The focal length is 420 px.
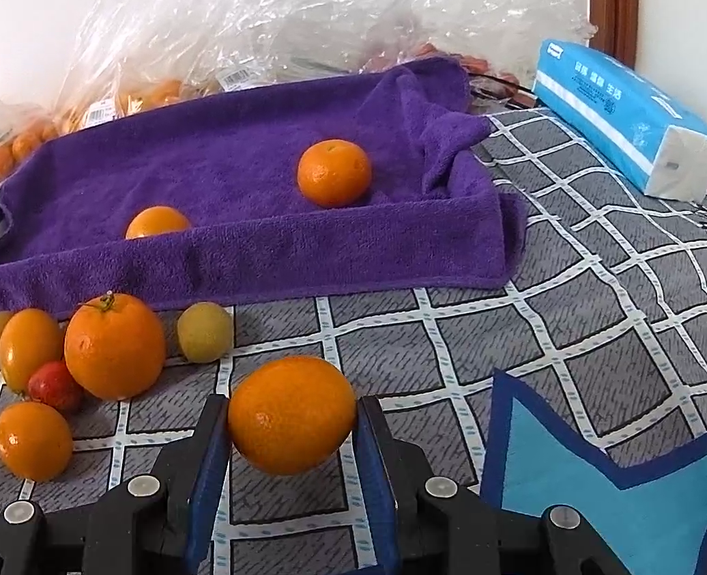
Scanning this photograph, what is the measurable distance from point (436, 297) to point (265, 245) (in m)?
0.074

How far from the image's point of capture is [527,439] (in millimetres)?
126

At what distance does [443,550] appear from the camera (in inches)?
2.45

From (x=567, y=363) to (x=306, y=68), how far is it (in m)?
0.324

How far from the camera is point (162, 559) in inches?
2.21

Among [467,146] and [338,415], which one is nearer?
[338,415]

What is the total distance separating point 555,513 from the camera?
68 millimetres

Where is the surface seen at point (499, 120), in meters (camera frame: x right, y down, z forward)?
(0.117, -0.129, 0.298)

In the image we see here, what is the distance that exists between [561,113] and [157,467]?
1.144ft

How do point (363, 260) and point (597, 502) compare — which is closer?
point (597, 502)

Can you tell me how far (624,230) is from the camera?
0.624 ft

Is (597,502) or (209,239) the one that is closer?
(597,502)

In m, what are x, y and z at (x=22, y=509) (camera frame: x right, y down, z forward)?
(-0.060, 0.042, 0.052)

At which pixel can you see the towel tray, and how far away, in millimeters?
(217, 164), 276 millimeters

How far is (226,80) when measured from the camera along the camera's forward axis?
0.339 meters

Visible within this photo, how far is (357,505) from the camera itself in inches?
4.49

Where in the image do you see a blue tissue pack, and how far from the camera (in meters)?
[626,136], 0.224 meters

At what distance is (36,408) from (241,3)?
377 mm

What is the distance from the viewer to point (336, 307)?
0.583 feet
